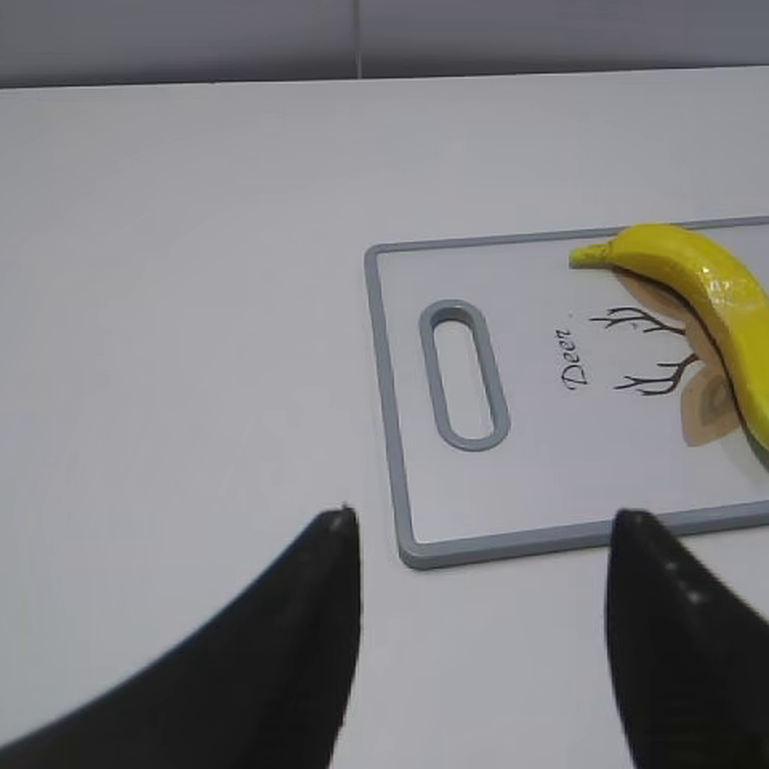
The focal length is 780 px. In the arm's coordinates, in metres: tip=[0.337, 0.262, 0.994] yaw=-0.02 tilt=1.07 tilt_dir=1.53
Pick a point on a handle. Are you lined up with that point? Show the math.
Handle: pixel (441, 311)
Going straight down, the gripper lands: below the image
Offset right in the image ~ -0.010 m
Offset up in the image ~ 0.279 m
Image right, in the arm's axes = (cos(yaw), sin(yaw)) = (cos(-0.02), sin(-0.02)) = (1.000, -0.020)
Image up, in the arm's axes = (-sin(yaw), cos(yaw)) = (0.020, 1.000)
Move = offset right * image right + offset up * image up = -0.010 * (1.000, -0.020) + 0.279 * (0.020, 1.000) = (-0.004, 0.279) m
New position = tip + move = (0.337, 0.262) + (-0.004, 0.279) = (0.333, 0.541) m
Distance to move = sqrt((-0.004)**2 + 0.279**2) = 0.279 m
Lined up (within 0.02 m)? 0.279 >= 0.02, so no
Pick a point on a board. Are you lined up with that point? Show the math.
Board: pixel (601, 380)
Going straight down, the gripper lands: below the image
Offset right in the image ~ 0.082 m
Offset up in the image ~ 0.228 m
Image right, in the arm's axes = (cos(yaw), sin(yaw)) = (cos(-0.02), sin(-0.02)) = (1.000, -0.020)
Image up, in the arm's axes = (-sin(yaw), cos(yaw)) = (0.020, 1.000)
Move = offset right * image right + offset up * image up = 0.082 * (1.000, -0.020) + 0.228 * (0.020, 1.000) = (0.087, 0.226) m
New position = tip + move = (0.337, 0.262) + (0.087, 0.226) = (0.424, 0.488) m
Distance to move = sqrt(0.087**2 + 0.226**2) = 0.242 m
Lined up (within 0.02 m)? 0.242 >= 0.02, so no
